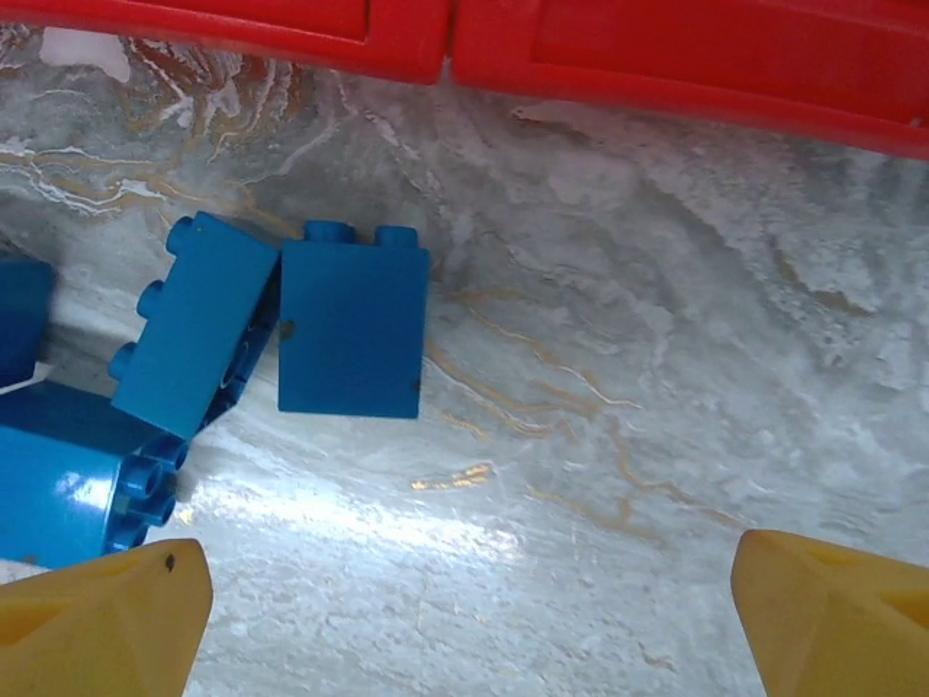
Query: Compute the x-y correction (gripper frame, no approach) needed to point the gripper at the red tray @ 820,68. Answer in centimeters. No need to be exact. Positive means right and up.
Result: (7, 7)
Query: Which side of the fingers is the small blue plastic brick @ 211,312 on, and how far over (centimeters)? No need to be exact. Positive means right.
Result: -6
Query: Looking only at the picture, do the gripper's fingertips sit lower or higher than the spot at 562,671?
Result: higher
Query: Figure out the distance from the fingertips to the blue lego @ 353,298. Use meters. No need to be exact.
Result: 0.06
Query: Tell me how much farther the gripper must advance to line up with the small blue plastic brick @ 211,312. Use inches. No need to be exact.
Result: 2
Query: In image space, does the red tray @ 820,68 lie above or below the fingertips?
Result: above
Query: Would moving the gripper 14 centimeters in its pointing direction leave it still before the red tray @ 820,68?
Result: no
